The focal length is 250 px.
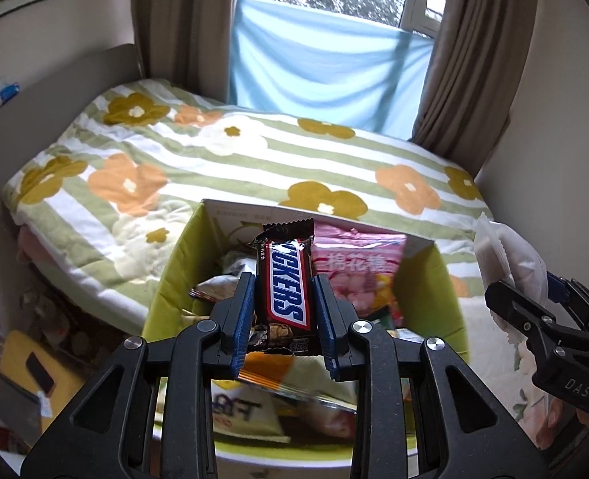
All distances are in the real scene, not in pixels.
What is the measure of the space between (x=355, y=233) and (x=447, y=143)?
54.55 inches

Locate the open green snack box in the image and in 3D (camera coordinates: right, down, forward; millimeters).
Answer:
(171, 281), at (-126, 46, 230)

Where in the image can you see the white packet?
(513, 261)

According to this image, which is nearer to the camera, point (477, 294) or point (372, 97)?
point (477, 294)

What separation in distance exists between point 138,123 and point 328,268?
1.007 m

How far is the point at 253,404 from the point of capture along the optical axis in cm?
17.3

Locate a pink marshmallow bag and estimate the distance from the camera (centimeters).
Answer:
(359,271), 26.1 centimeters

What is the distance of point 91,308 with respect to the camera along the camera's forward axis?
0.506 meters

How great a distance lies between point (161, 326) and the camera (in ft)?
0.666

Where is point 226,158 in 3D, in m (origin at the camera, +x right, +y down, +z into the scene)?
(-0.248, -0.294, 0.848)

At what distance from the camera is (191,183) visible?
2.452 feet

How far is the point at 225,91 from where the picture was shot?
1.247m

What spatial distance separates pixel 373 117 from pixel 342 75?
32.4 centimetres

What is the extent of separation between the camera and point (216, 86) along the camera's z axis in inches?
47.76

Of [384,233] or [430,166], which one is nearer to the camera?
[384,233]

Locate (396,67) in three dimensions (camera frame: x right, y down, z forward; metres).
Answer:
(0.596, -0.956, 1.065)

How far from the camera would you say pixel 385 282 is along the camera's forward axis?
255 mm

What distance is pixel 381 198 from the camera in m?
0.866

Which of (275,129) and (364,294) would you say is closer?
(364,294)

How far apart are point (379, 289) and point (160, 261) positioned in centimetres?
52.8
